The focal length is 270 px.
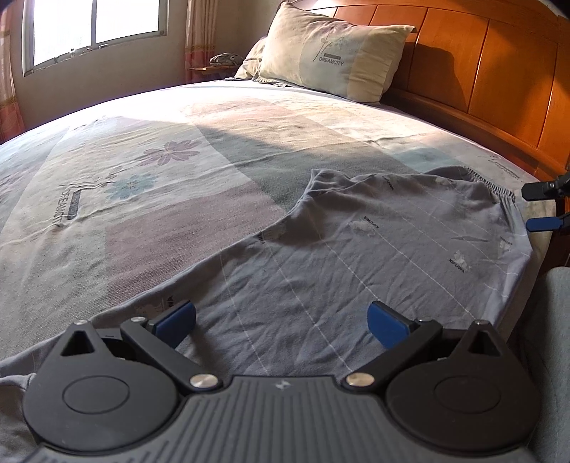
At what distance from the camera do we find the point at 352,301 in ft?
0.555

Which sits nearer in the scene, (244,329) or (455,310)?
(244,329)

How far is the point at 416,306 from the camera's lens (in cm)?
16.8

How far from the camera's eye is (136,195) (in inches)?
10.71

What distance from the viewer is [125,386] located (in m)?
0.050

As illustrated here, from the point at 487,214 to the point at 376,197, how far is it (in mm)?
171

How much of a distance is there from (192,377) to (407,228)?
0.773 feet

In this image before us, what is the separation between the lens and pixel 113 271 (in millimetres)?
180

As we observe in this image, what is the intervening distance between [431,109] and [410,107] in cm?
9.0

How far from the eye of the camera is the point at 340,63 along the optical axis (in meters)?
0.752

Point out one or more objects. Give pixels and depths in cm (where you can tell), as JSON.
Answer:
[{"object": "bed", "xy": [178, 150], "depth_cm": 37.9}, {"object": "headboard", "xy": [481, 71]}]

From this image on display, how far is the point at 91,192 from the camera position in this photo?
0.277 m

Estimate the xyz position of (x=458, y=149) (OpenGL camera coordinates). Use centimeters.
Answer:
(40.9, 21.0, -49.2)

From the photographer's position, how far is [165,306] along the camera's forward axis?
15.3cm

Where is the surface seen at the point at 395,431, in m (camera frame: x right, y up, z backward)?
(0.023, -0.039, -0.040)

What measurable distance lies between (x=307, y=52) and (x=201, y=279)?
99.7 cm

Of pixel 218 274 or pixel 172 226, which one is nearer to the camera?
pixel 218 274

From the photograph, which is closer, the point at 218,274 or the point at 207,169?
the point at 218,274
